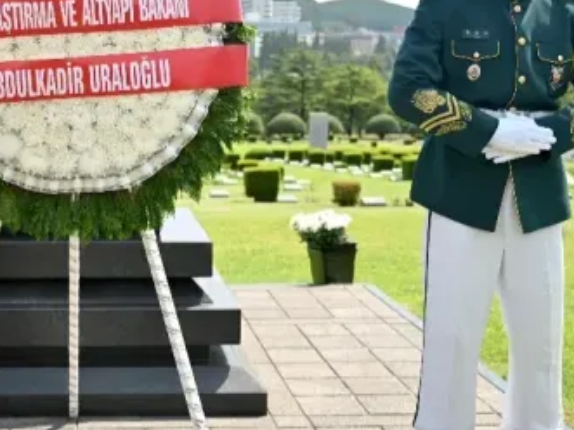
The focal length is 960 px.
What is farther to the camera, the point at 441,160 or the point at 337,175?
the point at 337,175

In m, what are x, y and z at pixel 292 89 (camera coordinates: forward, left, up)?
(70.31, -0.33, 9.14)

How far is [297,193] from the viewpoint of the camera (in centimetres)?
2195

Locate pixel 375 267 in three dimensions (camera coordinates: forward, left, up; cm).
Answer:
(1048, -92, -56)

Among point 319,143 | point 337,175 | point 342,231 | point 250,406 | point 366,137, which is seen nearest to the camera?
point 250,406

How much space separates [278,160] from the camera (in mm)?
36169

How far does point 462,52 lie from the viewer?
155 inches

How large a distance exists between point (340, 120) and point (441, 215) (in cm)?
6830

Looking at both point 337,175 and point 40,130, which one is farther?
point 337,175

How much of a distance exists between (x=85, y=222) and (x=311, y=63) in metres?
75.6

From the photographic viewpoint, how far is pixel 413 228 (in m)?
14.5

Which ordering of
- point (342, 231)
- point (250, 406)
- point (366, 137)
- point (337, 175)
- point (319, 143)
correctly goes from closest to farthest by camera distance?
point (250, 406) < point (342, 231) < point (337, 175) < point (319, 143) < point (366, 137)

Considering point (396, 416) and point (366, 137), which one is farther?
point (366, 137)

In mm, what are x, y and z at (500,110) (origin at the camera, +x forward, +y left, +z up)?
(3992, -836, 421)

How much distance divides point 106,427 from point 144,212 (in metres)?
1.40

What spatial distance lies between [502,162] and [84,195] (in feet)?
5.40

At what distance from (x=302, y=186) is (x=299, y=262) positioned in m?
12.4

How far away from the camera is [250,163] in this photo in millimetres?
26613

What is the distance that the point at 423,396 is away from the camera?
4.12 meters

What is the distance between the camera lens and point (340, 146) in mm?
44011

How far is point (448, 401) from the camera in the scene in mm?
4055

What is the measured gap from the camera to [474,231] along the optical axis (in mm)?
3965

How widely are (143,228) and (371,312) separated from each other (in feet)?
13.4
